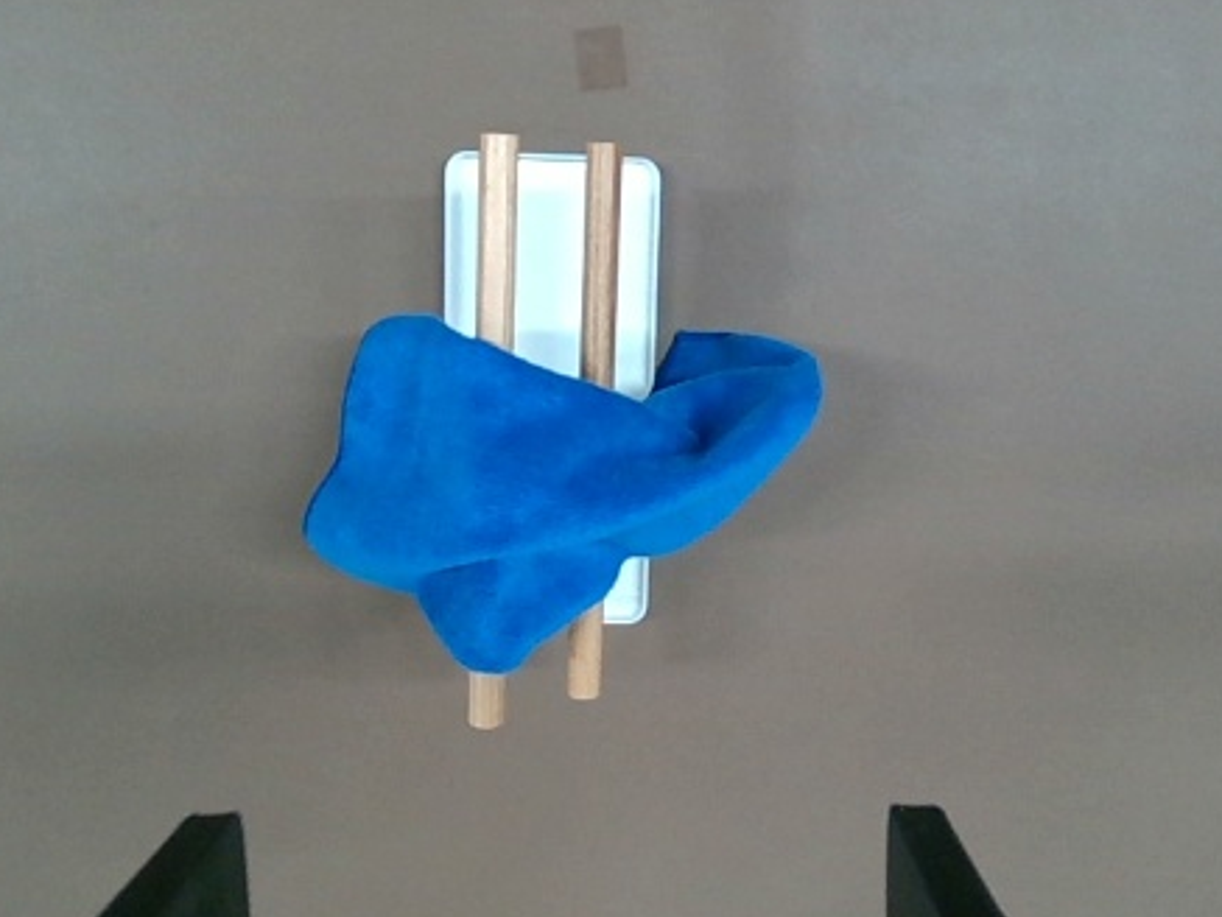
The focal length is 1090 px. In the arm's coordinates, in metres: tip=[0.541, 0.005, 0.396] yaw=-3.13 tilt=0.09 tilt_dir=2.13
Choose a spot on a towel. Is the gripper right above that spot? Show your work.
Towel: pixel (549, 479)
Going straight down, the gripper lands at: (581, 474)
Offset right in the image ≈ -0.012 m
Offset up in the image ≈ -0.001 m
Image right, in the arm's axes = (cos(yaw), sin(yaw)) = (cos(-3.13), sin(-3.13)) = (-1.000, -0.012)
Image up, in the arm's axes = (-sin(yaw), cos(yaw)) = (0.012, -1.000)
Move = offset right × image right + offset up × image up = -0.012 × (-1.000, -0.012) + (-0.001) × (0.012, -1.000) = (0.012, 0.001) m
Goal = tip + move = (0.541, 0.005) + (0.012, 0.001) = (0.553, 0.006) m
Length of the move = √(0.012² + 0.001²) = 0.012 m
Lined up (within 0.02 m)? 0.012 < 0.02, so yes
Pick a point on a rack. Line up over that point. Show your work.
Rack: pixel (549, 241)
Going straight down, the gripper lands at: (581, 474)
Offset right in the image ≈ -0.011 m
Offset up in the image ≈ 0.087 m
Image right, in the arm's axes = (cos(yaw), sin(yaw)) = (cos(-3.13), sin(-3.13)) = (-1.000, -0.012)
Image up, in the arm's axes = (-sin(yaw), cos(yaw)) = (0.012, -1.000)
Move = offset right × image right + offset up × image up = -0.011 × (-1.000, -0.012) + 0.087 × (0.012, -1.000) = (0.012, -0.087) m
Goal = tip + move = (0.541, 0.005) + (0.012, -0.087) = (0.553, -0.082) m
Length of the move = √(0.012² + (-0.087)²) = 0.088 m
Lined up before the move (within 0.02 m)? 0.088 ≥ 0.02, so no
